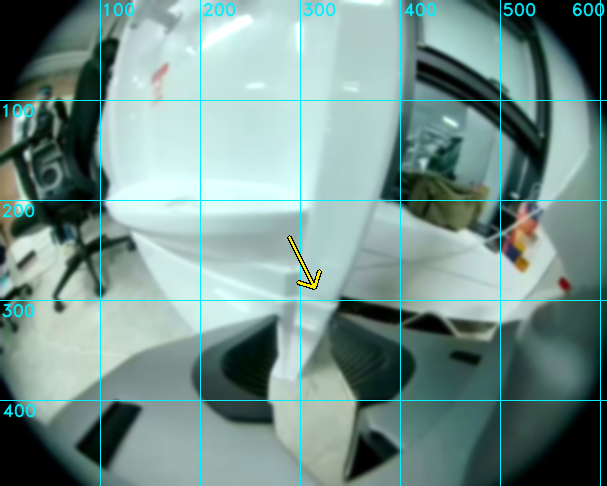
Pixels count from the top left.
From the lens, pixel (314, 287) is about 2.9 inches away.
